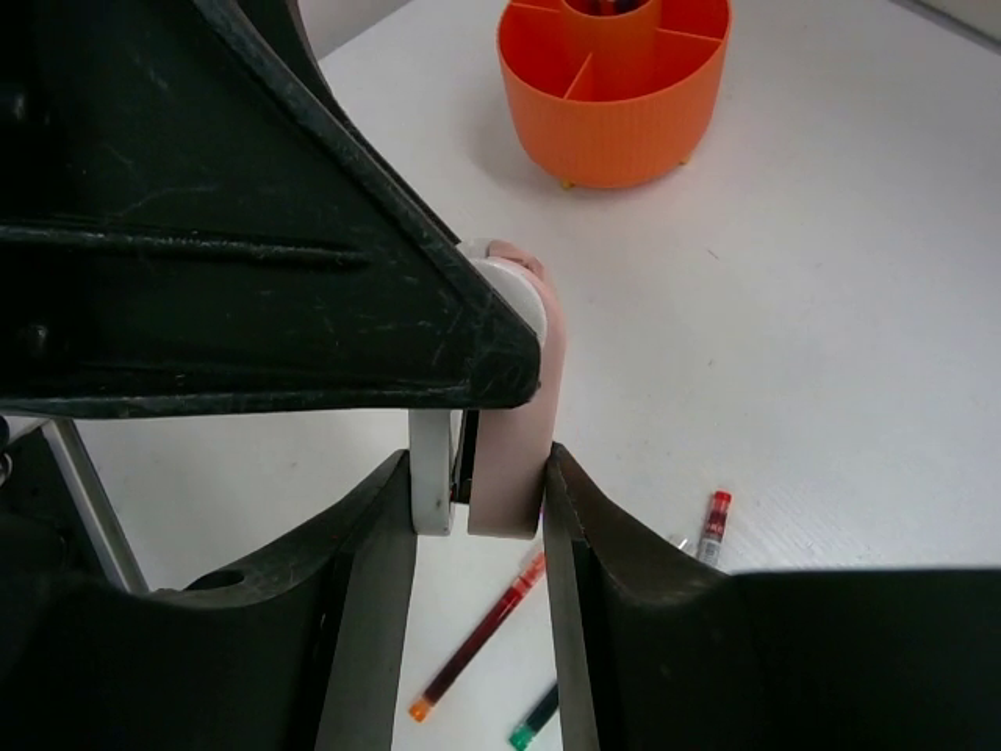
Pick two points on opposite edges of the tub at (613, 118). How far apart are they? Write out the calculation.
Physical span ≈ 13.6 cm
Edges: (507, 94), (717, 94)
Span in pixels = 717 − 507 = 210 px
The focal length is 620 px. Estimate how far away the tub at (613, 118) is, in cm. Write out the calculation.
Depth = focal length × physical span ÷ span in pixels = 620 × 13.6 ÷ 210 = 40.2 cm
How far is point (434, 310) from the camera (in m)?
0.100
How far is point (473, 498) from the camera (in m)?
0.133
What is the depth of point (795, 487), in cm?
34.9
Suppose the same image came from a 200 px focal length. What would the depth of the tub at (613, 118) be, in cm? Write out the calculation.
Depth = focal length × physical span ÷ span in pixels = 200 × 13.6 ÷ 210 = 13.0 cm
